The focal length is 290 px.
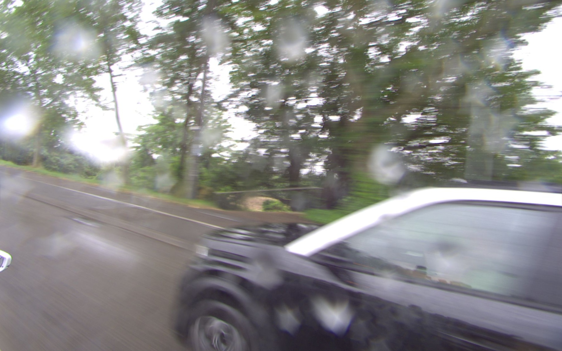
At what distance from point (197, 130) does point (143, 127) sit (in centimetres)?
2919

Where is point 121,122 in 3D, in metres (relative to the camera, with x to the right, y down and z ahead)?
(-7.94, -2.90, 14.29)

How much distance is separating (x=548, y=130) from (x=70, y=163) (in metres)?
46.0

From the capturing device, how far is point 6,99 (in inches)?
718

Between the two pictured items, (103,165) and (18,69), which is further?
(103,165)

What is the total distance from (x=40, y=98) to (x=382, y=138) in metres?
22.9

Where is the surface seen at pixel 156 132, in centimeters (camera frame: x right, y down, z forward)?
(-1592, -625, 3662)

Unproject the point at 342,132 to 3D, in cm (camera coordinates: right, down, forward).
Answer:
(309, -255, 1492)

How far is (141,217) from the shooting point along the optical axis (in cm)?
802

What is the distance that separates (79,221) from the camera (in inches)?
291

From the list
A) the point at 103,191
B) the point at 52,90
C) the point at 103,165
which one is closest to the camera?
the point at 103,191

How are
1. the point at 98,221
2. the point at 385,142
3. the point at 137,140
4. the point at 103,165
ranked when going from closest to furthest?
1. the point at 98,221
2. the point at 385,142
3. the point at 137,140
4. the point at 103,165

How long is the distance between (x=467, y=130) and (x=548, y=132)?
192cm

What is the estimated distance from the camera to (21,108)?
20.5 m

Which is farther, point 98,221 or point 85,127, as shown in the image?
point 85,127

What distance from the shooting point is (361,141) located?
28.1 feet

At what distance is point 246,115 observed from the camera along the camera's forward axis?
42.0 ft

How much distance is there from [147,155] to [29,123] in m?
15.0

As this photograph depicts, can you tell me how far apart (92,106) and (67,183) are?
10.5 meters

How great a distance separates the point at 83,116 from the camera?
71.4ft

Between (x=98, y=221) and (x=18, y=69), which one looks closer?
(x=98, y=221)

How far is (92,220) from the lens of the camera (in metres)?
7.60

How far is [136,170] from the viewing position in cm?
3369
